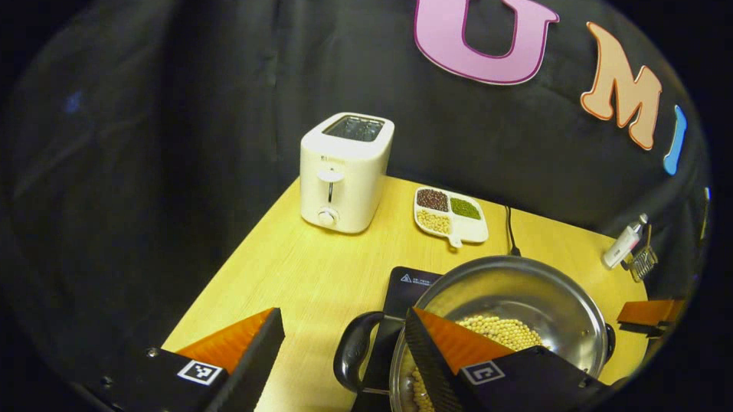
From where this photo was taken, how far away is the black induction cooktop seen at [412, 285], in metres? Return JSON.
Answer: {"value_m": 0.281}
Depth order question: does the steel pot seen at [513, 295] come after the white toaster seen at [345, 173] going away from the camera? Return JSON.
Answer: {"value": false}
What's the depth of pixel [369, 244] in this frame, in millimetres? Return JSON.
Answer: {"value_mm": 395}
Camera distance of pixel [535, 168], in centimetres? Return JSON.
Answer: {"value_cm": 46.4}
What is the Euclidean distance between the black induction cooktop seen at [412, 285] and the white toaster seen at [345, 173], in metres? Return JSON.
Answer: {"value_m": 0.192}
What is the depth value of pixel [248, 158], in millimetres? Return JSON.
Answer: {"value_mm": 552}
